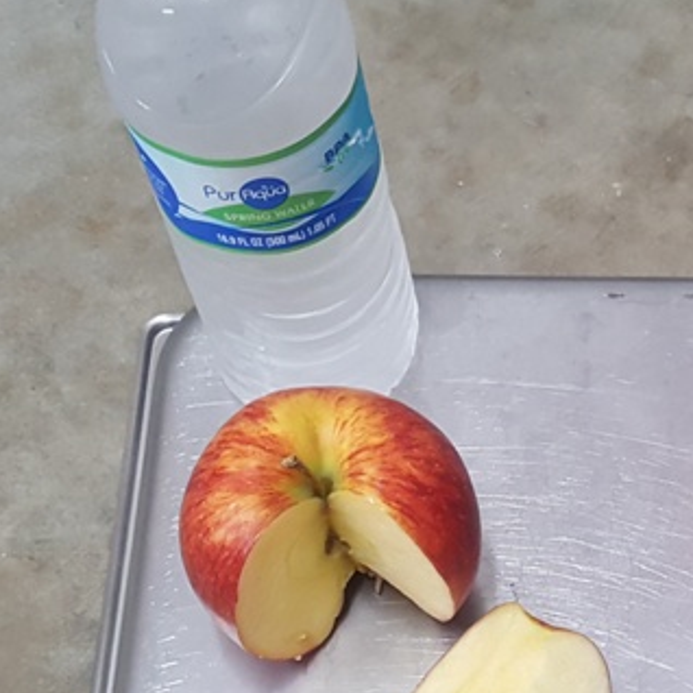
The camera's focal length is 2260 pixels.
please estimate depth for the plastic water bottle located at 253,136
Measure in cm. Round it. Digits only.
63

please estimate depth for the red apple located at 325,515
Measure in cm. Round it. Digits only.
61

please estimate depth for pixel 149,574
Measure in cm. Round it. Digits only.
65

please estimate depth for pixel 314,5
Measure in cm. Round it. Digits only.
63

